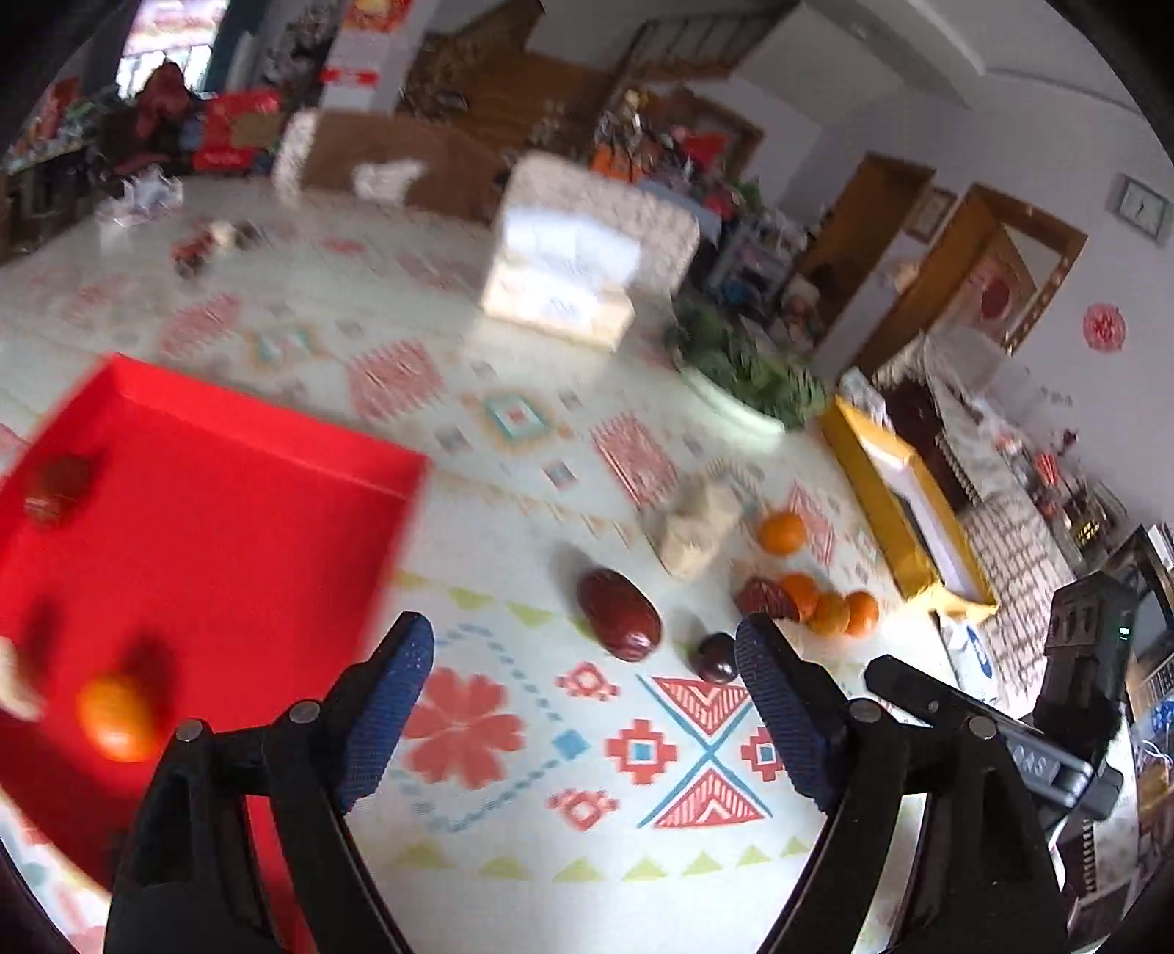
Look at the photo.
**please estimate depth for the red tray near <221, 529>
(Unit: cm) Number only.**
16.4

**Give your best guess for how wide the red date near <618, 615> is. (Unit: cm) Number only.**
3.1

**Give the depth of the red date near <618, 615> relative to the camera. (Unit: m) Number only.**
0.203

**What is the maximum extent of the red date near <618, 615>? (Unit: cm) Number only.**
5.2

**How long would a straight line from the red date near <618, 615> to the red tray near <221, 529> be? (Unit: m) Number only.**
0.198

